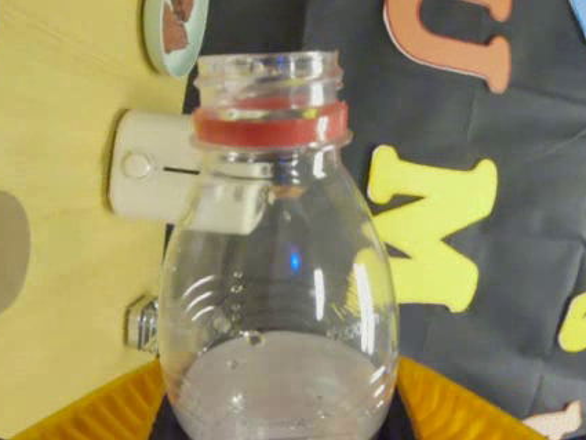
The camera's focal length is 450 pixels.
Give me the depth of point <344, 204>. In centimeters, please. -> Estimated at 9.6cm.
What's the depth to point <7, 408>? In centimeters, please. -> 33.2cm or so.
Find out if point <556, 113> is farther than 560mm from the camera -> Yep.
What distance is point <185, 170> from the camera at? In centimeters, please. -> 44.1cm or so.
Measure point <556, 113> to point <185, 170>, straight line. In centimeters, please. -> About 85.1cm.
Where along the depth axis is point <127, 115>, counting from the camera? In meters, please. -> Its depth is about 0.456m.
